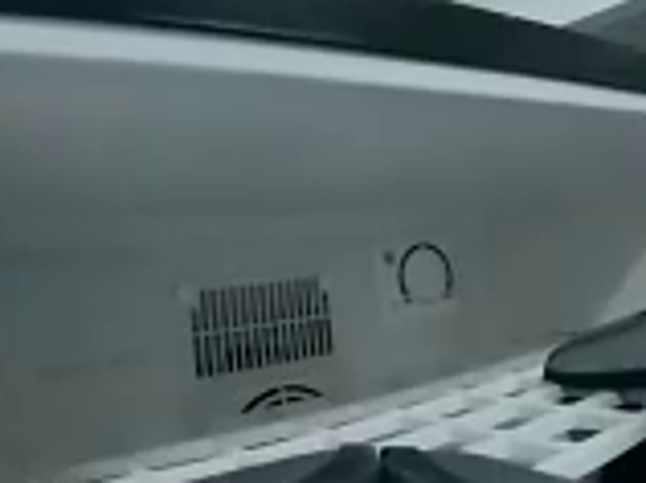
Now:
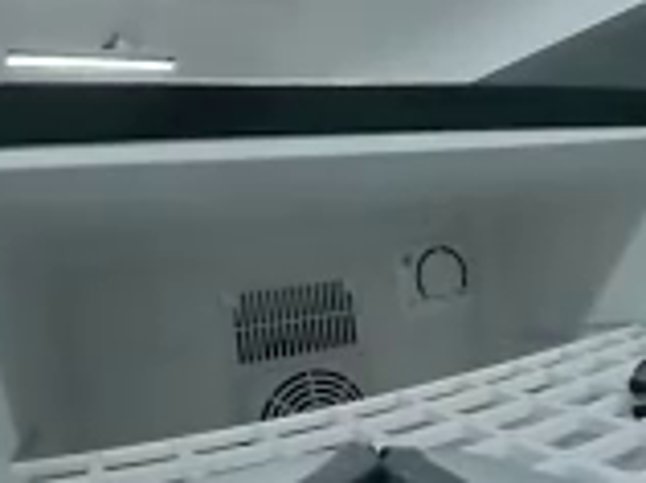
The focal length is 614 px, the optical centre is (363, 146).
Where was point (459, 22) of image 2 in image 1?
hidden
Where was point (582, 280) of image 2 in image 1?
[590, 285]
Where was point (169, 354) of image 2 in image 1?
[111, 363]
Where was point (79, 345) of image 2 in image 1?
out of view
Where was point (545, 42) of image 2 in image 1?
hidden
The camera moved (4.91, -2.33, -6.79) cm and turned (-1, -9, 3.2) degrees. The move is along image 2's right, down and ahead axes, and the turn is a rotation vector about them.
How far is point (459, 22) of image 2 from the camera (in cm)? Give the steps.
In image 1: hidden, so can't triangulate
Depth by eye ~ 365.4 cm
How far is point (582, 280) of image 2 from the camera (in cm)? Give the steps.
In image 1: (590, 285)
Lens distortion: too large to triangulate
Depth by eye ~ 40.1 cm
